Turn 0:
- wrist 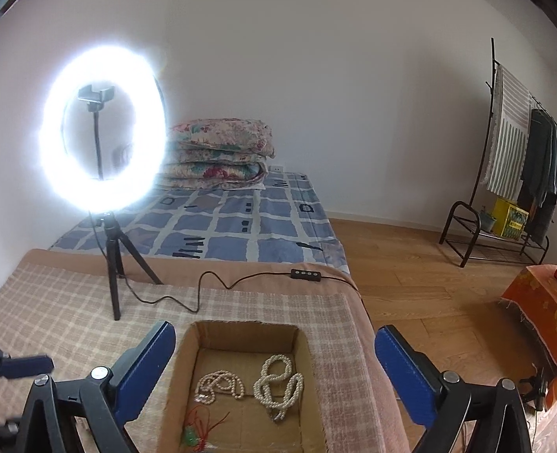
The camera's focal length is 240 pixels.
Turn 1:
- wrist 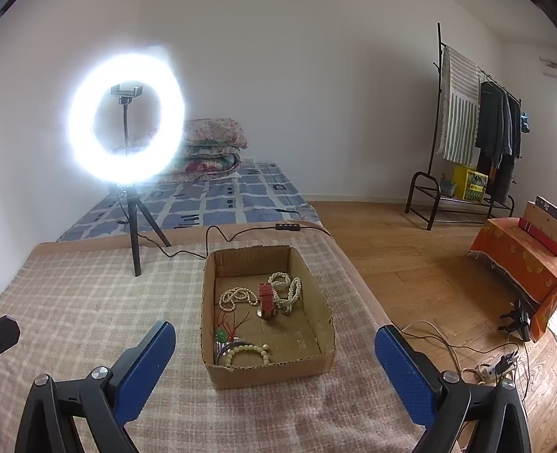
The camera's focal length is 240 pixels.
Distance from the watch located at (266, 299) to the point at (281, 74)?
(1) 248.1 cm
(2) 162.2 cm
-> (2) 162.2 cm
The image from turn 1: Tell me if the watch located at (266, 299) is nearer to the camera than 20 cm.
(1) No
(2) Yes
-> (1) No
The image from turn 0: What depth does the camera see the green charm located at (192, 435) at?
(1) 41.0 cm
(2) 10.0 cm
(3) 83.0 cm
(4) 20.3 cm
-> (4) 20.3 cm
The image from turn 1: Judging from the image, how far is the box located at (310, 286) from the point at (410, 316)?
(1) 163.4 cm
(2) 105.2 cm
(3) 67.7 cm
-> (3) 67.7 cm
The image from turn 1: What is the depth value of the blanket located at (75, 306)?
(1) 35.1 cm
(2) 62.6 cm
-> (1) 35.1 cm
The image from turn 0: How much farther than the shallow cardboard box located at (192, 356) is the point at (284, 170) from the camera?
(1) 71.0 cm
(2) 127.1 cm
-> (2) 127.1 cm
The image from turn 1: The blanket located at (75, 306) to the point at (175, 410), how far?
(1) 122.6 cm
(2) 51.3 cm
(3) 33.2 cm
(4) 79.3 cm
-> (3) 33.2 cm
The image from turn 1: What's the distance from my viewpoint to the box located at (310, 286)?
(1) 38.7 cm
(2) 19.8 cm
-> (1) 38.7 cm
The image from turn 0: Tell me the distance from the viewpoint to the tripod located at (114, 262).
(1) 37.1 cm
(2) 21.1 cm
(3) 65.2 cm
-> (1) 37.1 cm
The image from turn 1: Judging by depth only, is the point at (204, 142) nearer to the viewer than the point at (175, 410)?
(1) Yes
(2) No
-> (2) No
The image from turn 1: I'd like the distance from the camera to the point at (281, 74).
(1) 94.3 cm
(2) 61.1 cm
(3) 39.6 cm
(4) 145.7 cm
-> (4) 145.7 cm
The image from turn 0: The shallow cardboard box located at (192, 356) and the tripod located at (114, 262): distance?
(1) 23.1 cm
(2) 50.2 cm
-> (1) 23.1 cm
